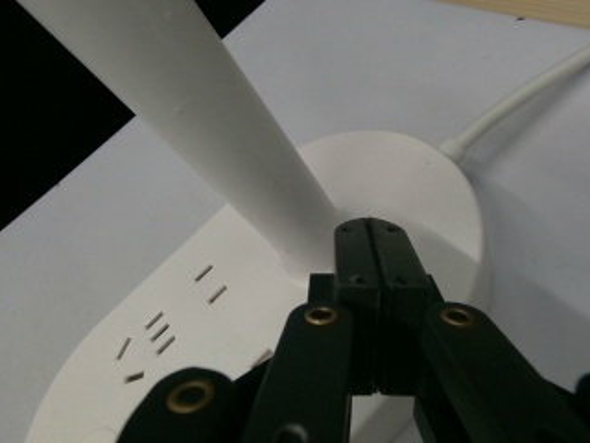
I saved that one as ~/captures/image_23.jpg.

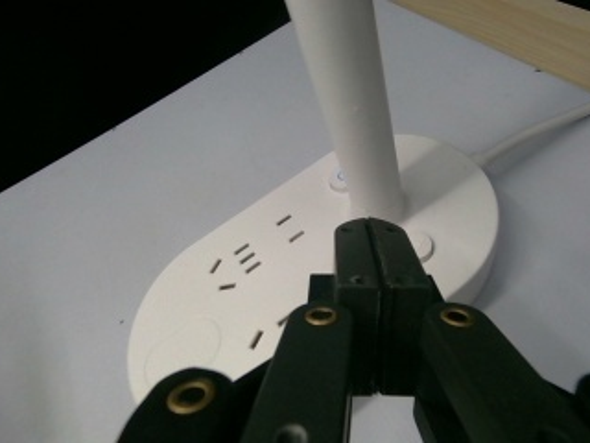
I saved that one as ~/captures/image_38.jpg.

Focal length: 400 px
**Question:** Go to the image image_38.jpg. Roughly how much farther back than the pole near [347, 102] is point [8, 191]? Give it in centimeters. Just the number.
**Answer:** 22.0

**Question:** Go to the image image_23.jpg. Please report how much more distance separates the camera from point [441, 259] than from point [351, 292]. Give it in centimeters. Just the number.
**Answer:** 3.7

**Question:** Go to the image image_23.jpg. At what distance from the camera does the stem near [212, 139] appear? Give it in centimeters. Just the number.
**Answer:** 8.3

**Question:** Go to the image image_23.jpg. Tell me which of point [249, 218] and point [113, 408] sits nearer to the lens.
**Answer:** point [249, 218]

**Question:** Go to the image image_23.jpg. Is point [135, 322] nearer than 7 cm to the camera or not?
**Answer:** No.

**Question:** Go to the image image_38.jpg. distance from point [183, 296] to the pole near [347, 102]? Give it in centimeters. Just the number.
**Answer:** 11.9

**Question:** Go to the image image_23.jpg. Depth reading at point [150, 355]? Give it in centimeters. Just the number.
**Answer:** 14.2

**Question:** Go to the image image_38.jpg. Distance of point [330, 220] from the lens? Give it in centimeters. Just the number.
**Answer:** 18.6

